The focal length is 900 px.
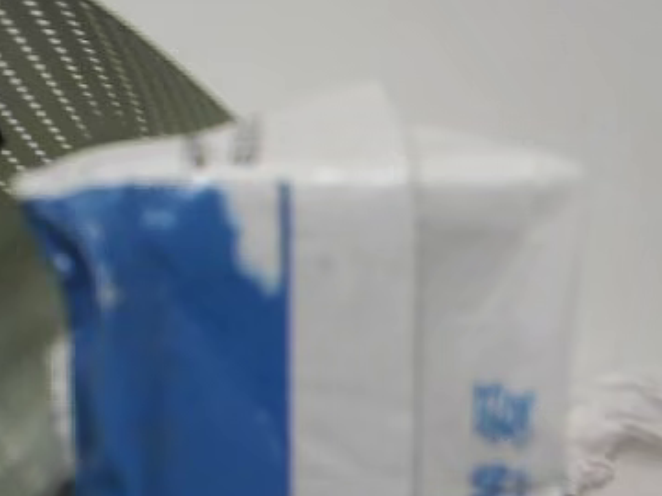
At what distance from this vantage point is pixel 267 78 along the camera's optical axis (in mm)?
460

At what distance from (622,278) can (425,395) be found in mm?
360

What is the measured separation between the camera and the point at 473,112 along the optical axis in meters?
0.442

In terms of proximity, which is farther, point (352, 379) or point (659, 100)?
point (659, 100)

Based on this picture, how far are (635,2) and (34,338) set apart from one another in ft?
1.088

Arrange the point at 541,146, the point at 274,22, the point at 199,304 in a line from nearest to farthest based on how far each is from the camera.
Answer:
the point at 199,304 < the point at 541,146 < the point at 274,22

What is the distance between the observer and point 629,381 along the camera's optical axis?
0.382m

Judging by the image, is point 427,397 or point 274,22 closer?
point 427,397

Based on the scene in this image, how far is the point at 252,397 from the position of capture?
0.196ft

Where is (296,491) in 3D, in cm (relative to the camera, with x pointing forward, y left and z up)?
(6.1, 0.2, -1.6)

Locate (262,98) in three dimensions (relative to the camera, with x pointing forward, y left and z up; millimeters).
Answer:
(456, 35, 75)

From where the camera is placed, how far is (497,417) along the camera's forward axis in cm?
6.3

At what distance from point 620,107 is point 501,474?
40.1 cm

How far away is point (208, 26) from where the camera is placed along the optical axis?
0.476 meters

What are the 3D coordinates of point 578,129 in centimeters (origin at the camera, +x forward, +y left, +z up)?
(43.4, -11.7, 5.6)

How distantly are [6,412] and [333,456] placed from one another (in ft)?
1.159

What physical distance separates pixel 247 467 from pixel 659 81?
16.68 inches

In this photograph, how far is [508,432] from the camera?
0.209ft

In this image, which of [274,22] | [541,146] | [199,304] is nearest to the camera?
[199,304]

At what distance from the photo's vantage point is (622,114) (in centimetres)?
43.5

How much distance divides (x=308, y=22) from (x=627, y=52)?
0.160 m

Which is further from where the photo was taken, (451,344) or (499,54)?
(499,54)

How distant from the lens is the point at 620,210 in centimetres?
41.5
